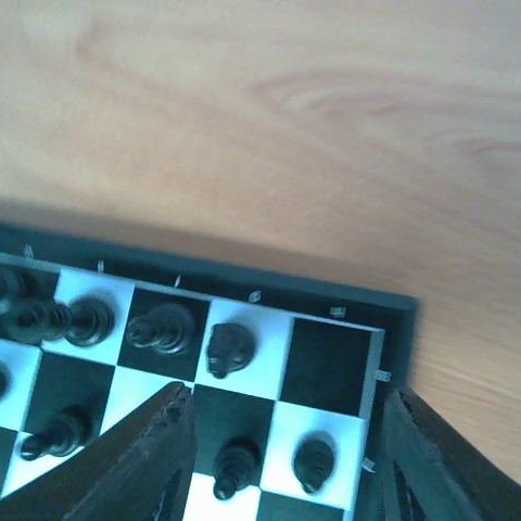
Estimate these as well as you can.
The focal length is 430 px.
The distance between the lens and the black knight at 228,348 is 14.4 cm.
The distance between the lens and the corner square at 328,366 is 15.5 cm.
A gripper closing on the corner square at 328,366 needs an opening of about 2.8 cm.
